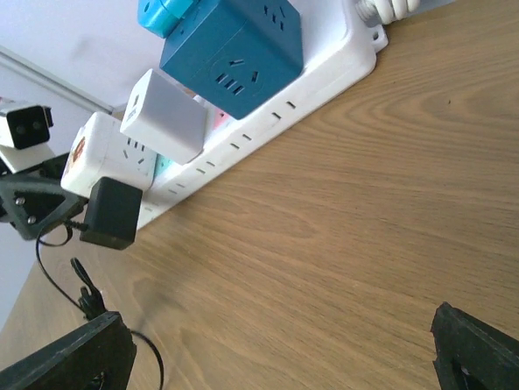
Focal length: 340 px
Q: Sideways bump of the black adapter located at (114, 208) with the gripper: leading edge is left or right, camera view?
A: left
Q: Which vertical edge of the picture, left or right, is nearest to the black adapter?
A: left
